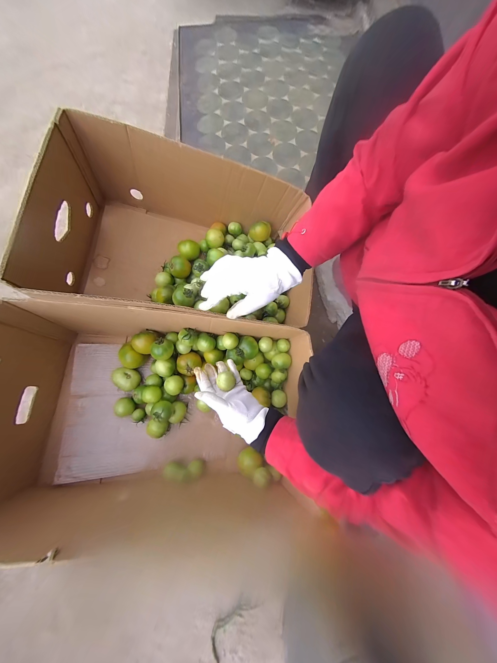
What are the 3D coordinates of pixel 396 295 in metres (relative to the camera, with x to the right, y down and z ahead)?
(0.137, -0.034, 0.194)

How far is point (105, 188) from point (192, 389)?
1.772ft

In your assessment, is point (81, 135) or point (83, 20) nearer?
point (81, 135)

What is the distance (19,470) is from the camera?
1.152ft

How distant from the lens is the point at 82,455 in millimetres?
420

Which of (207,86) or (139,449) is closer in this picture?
(139,449)

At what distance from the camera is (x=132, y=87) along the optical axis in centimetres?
86.9

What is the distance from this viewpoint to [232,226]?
59.9 cm

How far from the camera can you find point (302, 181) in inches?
29.48

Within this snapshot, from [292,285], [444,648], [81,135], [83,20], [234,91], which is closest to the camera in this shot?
[292,285]

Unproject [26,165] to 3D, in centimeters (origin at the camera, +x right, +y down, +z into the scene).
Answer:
(-81.9, -61.2, 77.1)

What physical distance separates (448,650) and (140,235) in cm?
135.7

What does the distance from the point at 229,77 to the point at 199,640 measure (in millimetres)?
1787

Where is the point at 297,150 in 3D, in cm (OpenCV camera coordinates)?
(18.5, -67.9, 78.2)

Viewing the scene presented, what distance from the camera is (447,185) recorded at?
0.153 m

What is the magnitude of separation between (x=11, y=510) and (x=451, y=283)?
23.42 inches

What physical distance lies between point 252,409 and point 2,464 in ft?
1.376

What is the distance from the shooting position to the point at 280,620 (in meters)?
0.472

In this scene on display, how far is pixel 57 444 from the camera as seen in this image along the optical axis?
1.345 ft

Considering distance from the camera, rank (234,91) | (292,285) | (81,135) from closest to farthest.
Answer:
(292,285) → (81,135) → (234,91)

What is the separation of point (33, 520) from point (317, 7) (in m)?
1.947

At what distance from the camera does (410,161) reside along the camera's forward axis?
0.709ft

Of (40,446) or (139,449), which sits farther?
(139,449)
